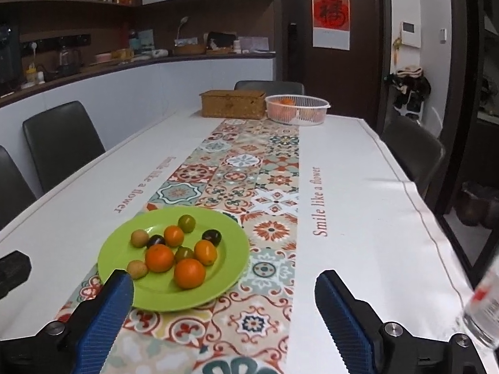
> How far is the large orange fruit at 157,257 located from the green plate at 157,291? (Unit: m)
0.046
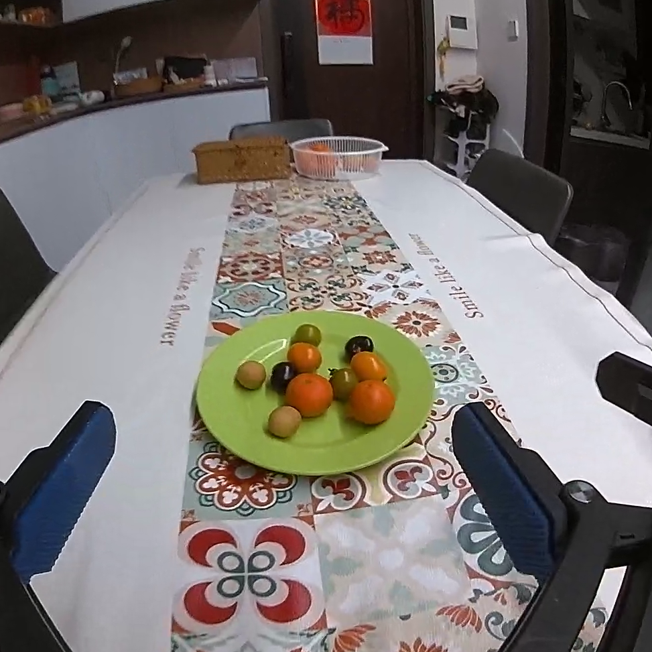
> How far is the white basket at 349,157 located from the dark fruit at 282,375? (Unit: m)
0.755
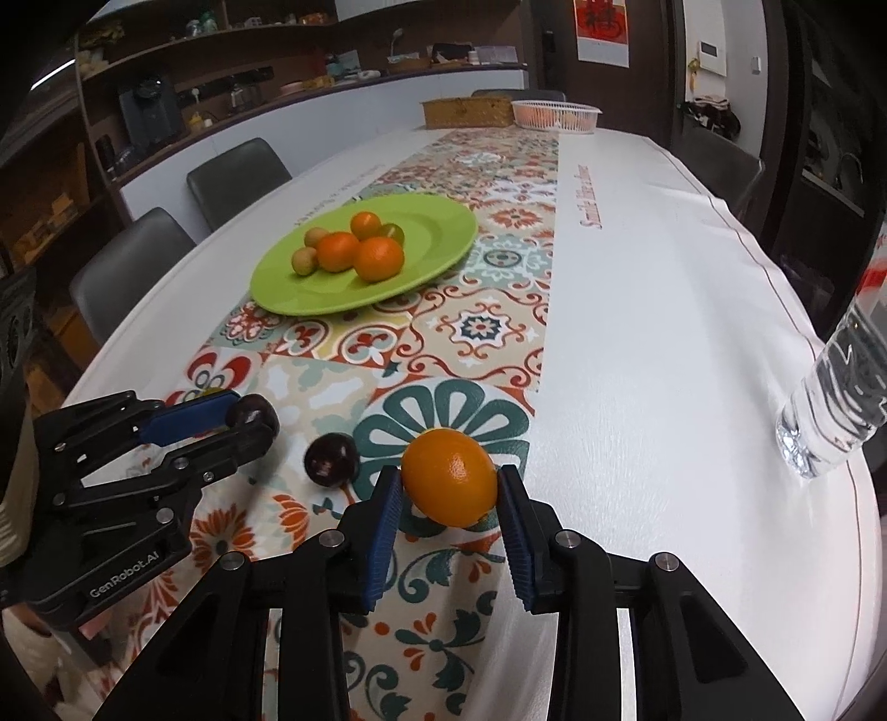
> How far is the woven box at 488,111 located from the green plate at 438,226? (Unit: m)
0.763
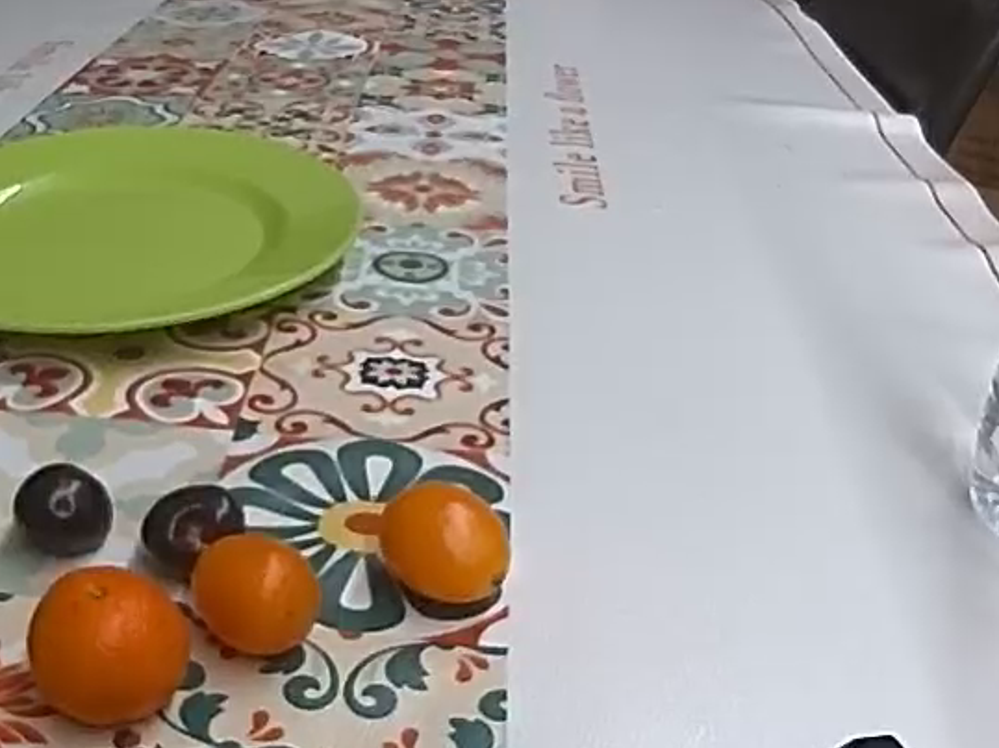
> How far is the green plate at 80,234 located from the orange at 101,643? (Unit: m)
0.286
